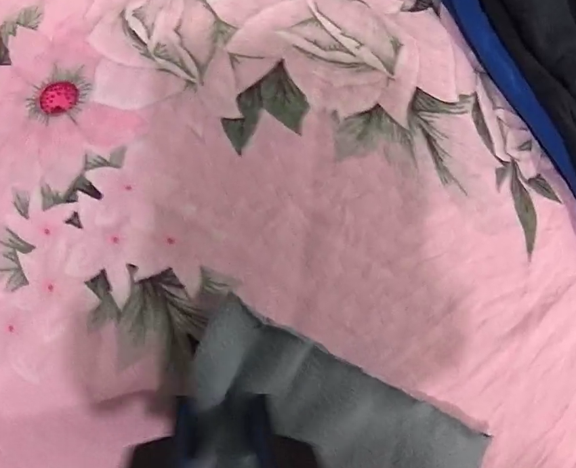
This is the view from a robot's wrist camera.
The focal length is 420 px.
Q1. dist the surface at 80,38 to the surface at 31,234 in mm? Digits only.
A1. 81

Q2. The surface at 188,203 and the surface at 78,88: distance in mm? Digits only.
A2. 63

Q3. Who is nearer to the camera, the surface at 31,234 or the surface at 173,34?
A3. surface at 31,234

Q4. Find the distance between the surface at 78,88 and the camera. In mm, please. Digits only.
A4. 134

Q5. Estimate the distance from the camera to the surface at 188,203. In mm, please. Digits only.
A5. 133

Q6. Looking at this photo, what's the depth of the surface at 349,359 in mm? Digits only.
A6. 131

